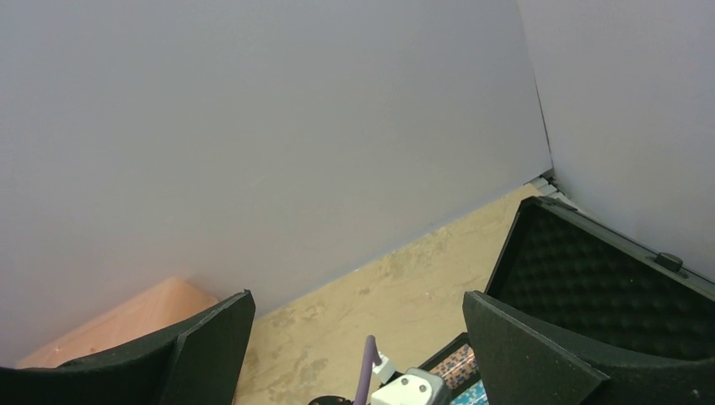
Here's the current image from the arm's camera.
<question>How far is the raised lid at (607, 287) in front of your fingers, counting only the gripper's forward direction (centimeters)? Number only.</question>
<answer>13.7</answer>
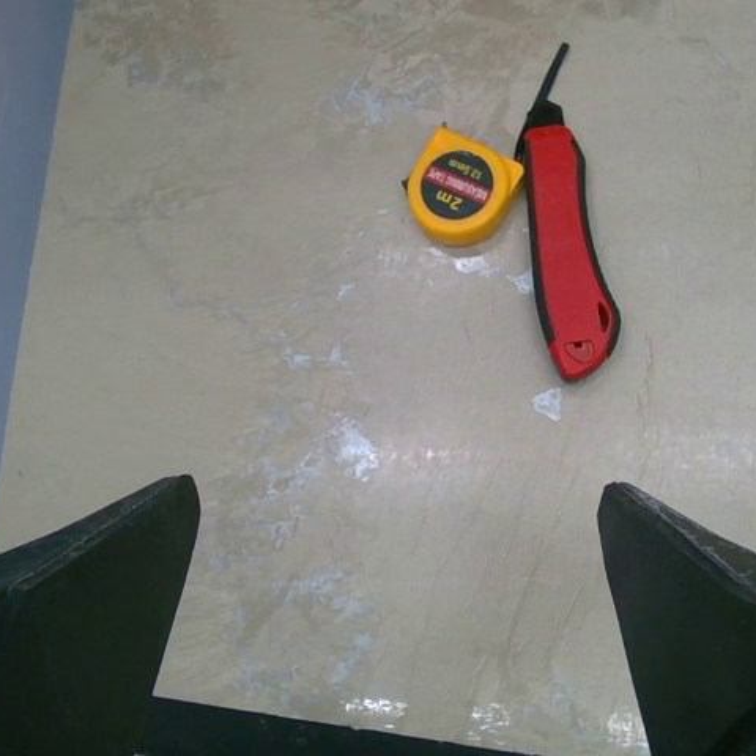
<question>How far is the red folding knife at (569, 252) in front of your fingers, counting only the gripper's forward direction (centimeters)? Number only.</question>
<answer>20.7</answer>
